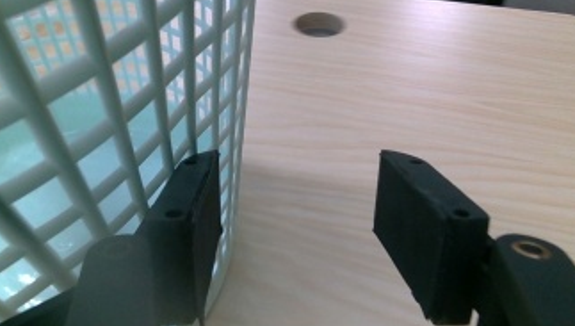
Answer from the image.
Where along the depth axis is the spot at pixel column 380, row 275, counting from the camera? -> Roughly 0.202 meters
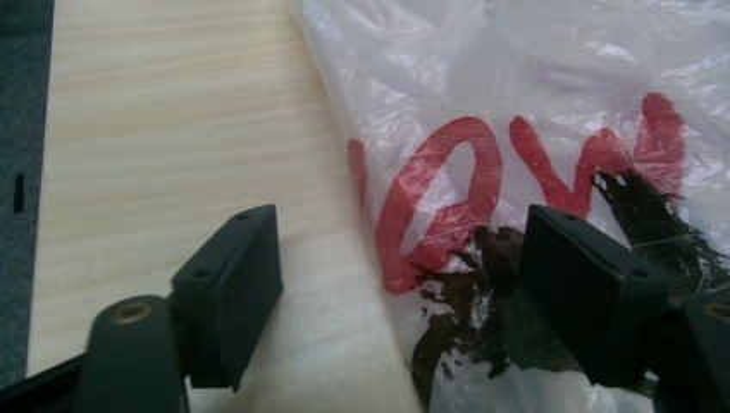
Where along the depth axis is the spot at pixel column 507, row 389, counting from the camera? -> Roughly 0.084 meters
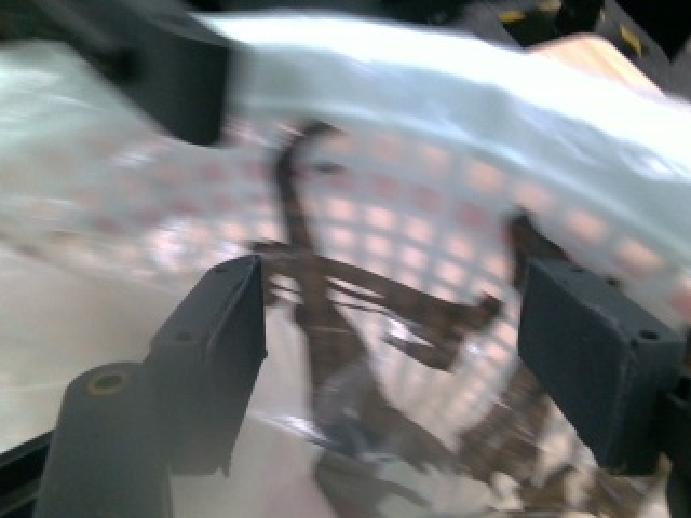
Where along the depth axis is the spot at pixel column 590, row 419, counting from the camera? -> Roughly 0.079 meters
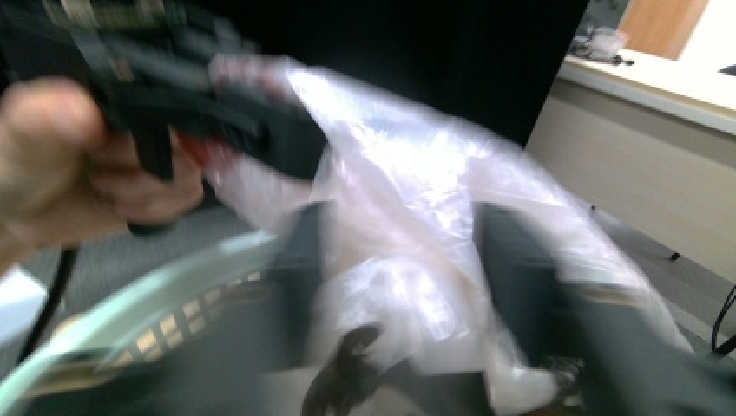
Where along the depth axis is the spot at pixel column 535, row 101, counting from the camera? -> Roughly 1.279 meters
